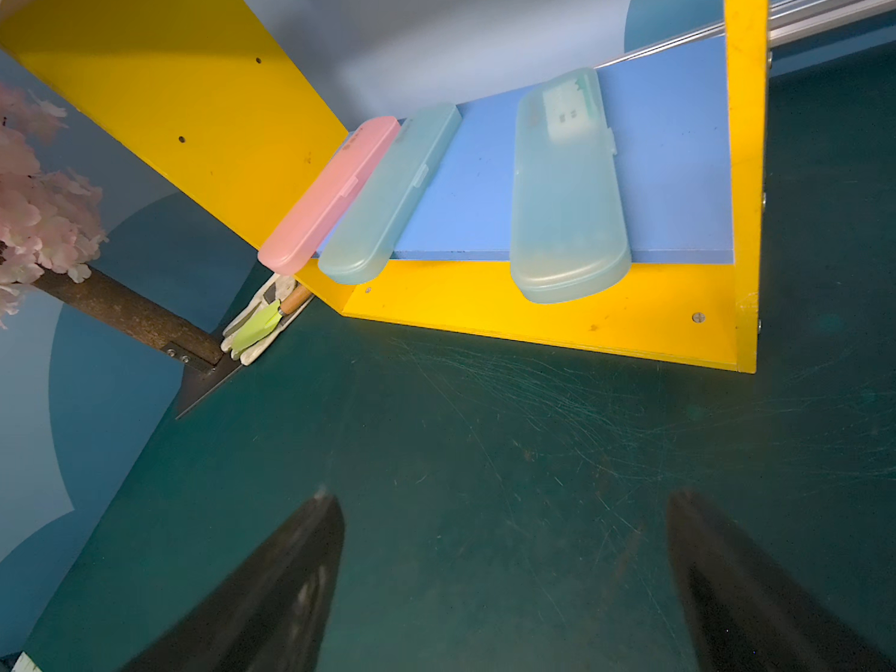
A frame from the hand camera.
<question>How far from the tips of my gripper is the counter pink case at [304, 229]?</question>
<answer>41.0 centimetres.</answer>
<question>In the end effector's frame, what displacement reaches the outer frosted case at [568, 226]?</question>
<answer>4.1 centimetres right, then 0.5 centimetres up, then 19.1 centimetres forward.</answer>
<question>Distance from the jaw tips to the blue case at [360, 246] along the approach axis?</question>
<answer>27.5 centimetres.</answer>
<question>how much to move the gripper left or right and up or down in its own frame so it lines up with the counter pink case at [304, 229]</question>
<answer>21.1 centimetres left, then 5.0 centimetres down.</answer>
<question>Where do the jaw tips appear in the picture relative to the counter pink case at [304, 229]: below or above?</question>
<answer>Below.</answer>
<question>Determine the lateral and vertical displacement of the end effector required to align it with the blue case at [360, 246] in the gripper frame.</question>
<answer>12.8 centimetres left, then 4.0 centimetres down.</answer>
